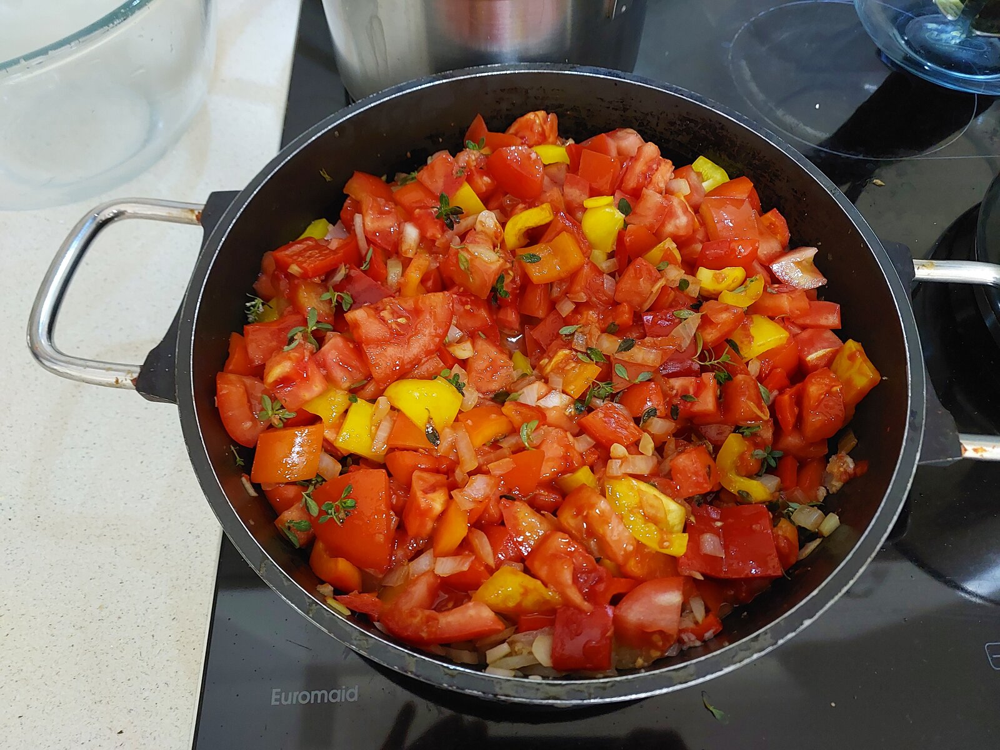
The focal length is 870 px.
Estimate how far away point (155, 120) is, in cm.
47.5
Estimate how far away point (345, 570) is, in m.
0.325
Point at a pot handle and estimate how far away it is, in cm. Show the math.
Pixel: (66, 274)
Edges: (52, 372), (136, 198)
Size in pixels = sqrt((136 - 52)^2 + (372 - 198)^2) = 193 px
True size ≈ 7.6 cm
Depth = focal length * true size / size in pixels = 870 * 7.6 / 193 = 34.3 cm
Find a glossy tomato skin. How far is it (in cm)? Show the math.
Pixel: (360, 520)
Edges: (350, 472), (368, 569)
Size in pixels = sqrt((368 - 350)^2 + (569 - 472)^2) = 99 px
True size ≈ 3.7 cm
Depth = focal length * true size / size in pixels = 870 * 3.7 / 99 = 32.5 cm
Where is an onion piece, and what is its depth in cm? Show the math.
Pixel: (799, 269)
Edges: (775, 260), (825, 279)
Size in pixels = sqrt((825 - 775)^2 + (279 - 260)^2) = 53 px
True size ≈ 2.4 cm
Depth = focal length * true size / size in pixels = 870 * 2.4 / 53 = 39.4 cm
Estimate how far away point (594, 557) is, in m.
0.329
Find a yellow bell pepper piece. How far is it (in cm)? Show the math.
Pixel: (516, 593)
Edges: (476, 589), (561, 600)
Size in pixels = sqrt((561 - 476)^2 + (600 - 589)^2) = 86 px
True size ≈ 3.1 cm
Depth = focal length * true size / size in pixels = 870 * 3.1 / 86 = 31.4 cm
